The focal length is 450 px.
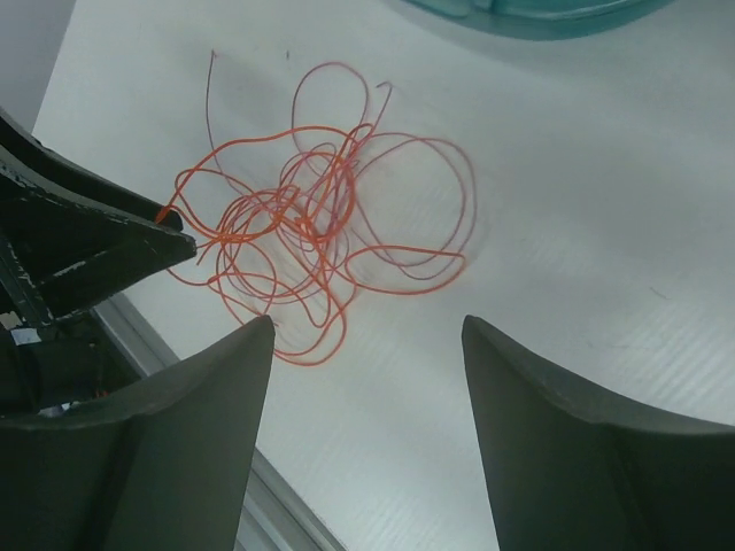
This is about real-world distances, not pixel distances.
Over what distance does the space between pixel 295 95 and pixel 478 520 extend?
1.048ft

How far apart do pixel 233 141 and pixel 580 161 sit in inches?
10.23

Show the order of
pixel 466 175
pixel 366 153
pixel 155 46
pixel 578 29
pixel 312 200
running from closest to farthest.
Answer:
pixel 578 29 → pixel 466 175 → pixel 366 153 → pixel 312 200 → pixel 155 46

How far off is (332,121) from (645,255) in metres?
0.218

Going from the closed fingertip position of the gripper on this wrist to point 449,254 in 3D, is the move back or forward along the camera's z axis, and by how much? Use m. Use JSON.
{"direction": "forward", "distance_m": 0.134}

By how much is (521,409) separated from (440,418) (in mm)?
204

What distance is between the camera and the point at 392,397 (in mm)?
304

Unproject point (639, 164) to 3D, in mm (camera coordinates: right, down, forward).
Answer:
(143, -62, 235)

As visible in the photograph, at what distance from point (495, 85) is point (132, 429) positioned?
0.271m

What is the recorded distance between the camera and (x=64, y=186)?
23.4 centimetres

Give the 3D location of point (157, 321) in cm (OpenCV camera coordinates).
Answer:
(-19.5, 3.7, 41.2)

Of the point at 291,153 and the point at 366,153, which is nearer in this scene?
the point at 366,153

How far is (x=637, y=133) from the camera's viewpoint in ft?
0.770

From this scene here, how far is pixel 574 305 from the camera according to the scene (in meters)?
0.250

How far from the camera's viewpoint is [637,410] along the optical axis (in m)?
0.077

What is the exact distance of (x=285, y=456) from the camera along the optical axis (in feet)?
1.142

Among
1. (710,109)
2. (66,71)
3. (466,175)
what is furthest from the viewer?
(66,71)

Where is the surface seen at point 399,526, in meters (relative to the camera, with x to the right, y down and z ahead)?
(0.021, 0.167, 0.304)

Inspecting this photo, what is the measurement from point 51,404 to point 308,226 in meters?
0.282

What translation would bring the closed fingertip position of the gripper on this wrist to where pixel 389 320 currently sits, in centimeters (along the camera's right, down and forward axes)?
(1.6, 0.9, 15.4)

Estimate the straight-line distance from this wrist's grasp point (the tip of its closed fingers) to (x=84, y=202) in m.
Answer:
0.153

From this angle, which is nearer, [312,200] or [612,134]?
[612,134]

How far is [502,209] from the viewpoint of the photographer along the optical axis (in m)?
0.268

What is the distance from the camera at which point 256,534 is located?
1.179ft

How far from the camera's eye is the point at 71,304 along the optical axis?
219mm

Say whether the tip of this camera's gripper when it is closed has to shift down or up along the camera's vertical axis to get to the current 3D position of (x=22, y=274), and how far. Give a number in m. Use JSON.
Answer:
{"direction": "up", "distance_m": 0.020}

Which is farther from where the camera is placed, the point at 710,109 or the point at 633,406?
the point at 710,109
